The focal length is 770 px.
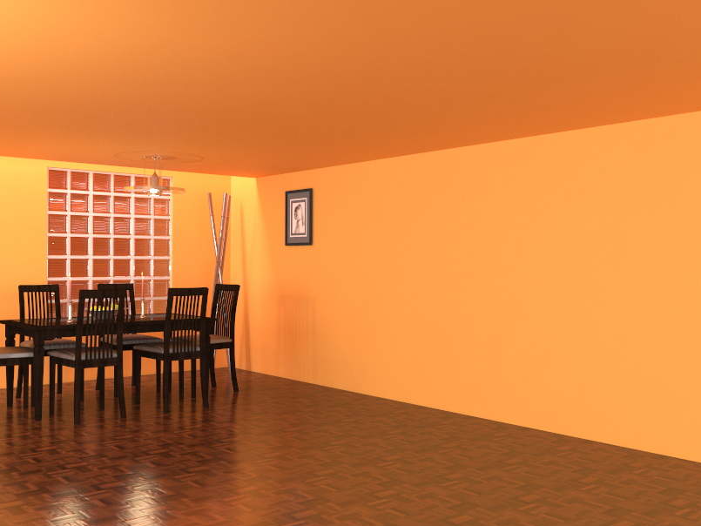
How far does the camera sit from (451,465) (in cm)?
370

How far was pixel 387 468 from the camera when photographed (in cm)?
364

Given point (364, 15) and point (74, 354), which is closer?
point (364, 15)

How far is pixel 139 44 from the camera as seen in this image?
104 inches

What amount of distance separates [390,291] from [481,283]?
84 cm

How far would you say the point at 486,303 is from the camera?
4.81m

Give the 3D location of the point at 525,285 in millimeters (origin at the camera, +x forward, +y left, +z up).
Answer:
(4577, -1036, -131)

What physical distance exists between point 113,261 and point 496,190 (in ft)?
11.1

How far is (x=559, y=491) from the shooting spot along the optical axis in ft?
10.8

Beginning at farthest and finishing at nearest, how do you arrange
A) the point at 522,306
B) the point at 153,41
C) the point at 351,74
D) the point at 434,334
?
the point at 434,334 > the point at 522,306 > the point at 351,74 > the point at 153,41

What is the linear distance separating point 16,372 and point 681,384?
15.5 ft

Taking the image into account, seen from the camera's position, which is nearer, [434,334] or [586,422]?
[586,422]

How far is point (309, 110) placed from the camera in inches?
149

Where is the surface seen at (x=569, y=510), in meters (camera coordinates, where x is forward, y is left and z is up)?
(3.03, -0.86, -0.97)

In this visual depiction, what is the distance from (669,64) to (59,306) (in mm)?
4433

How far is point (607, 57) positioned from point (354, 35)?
950mm

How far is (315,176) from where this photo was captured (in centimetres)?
615

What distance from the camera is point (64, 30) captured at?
2.50 m

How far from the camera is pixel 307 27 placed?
2.45 meters

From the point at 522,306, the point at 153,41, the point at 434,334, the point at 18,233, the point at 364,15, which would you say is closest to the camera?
the point at 364,15

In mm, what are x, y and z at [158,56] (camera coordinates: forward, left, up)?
(2798, 699, 751)

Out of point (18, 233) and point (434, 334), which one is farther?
point (18, 233)

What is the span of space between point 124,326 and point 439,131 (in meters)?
2.39
